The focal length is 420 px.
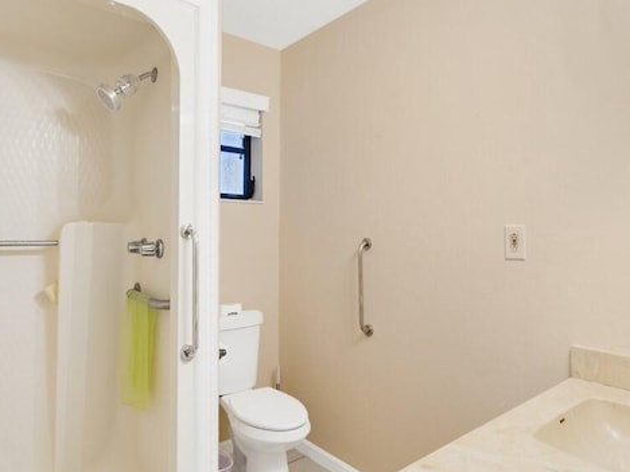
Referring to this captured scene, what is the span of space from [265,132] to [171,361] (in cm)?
153

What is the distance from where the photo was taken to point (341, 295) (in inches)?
86.0

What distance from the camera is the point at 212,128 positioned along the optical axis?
4.64 ft

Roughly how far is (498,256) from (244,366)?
1.30 meters

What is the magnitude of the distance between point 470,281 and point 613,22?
37.1 inches

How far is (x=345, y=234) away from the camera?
216 cm

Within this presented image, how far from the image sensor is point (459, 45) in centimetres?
168

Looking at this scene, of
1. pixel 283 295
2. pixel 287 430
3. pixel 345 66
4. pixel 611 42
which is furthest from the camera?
pixel 283 295

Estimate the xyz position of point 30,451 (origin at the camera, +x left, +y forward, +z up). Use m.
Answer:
(1.13, 1.62, -0.85)

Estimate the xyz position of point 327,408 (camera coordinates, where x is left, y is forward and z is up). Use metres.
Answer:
(-0.06, 2.26, -0.91)

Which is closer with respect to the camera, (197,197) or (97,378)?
(197,197)

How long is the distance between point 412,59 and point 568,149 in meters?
0.77

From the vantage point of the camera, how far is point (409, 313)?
186cm

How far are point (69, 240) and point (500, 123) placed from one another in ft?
5.68

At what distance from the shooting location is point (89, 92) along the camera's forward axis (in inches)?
71.9

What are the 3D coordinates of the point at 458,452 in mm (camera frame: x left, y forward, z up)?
(-272, 838, -415)

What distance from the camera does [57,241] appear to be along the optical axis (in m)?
1.69

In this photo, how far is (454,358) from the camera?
172 cm

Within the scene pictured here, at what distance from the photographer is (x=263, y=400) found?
77.2 inches

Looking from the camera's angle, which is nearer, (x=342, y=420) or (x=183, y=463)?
(x=183, y=463)

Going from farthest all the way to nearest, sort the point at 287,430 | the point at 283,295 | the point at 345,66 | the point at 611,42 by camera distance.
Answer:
the point at 283,295, the point at 345,66, the point at 287,430, the point at 611,42

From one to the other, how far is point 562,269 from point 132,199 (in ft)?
5.54

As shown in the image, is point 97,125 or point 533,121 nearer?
point 533,121
